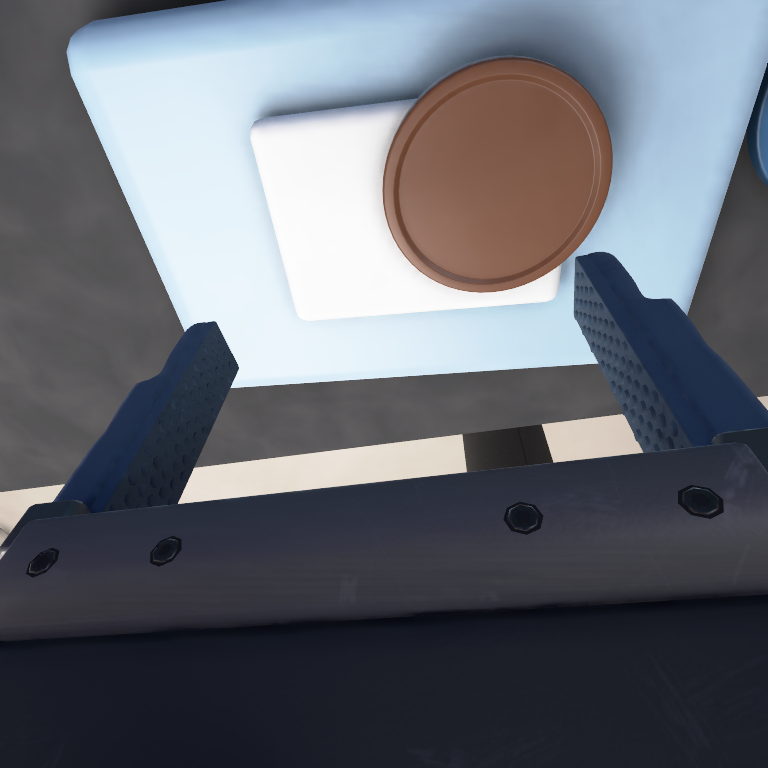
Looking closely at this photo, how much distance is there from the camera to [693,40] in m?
0.190

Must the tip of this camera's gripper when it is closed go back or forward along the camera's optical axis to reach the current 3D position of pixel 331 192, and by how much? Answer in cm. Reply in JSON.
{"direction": "forward", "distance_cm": 6.5}

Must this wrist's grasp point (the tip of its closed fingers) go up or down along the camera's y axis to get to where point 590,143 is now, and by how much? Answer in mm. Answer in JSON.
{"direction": "up", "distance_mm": 76}

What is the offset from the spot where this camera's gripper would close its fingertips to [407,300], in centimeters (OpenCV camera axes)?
(1.0, -2.2, 9.8)

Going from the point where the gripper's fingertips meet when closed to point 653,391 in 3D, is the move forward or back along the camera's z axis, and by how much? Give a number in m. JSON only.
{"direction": "back", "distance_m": 0.060}

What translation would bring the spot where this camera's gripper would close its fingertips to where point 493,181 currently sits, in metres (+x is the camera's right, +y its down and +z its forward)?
(0.044, -0.065, 0.052)

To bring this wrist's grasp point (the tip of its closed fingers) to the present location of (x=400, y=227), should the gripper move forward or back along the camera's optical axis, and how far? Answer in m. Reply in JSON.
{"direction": "forward", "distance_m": 0.065}

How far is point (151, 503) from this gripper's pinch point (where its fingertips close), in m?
0.085

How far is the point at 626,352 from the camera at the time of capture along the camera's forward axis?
0.345ft

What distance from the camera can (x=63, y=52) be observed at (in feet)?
0.755

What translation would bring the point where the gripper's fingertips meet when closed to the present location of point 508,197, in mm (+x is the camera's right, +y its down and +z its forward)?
(52, -60, 56)

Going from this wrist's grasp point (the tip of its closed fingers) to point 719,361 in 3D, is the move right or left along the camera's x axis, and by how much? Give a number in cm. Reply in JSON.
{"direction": "right", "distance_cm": 6.2}

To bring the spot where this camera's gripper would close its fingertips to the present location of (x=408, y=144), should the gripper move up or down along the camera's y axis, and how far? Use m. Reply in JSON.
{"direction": "up", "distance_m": 0.077}

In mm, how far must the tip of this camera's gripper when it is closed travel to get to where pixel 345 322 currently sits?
128

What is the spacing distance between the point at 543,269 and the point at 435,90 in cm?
9.1

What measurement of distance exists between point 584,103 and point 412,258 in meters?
0.090

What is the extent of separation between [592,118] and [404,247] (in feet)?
0.293

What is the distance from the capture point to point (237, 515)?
0.072 meters

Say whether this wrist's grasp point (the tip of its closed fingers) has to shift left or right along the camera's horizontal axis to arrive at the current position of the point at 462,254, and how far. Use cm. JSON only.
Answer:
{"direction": "right", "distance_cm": 3.5}

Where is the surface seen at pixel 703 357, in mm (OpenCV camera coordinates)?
(62, -5, 94)
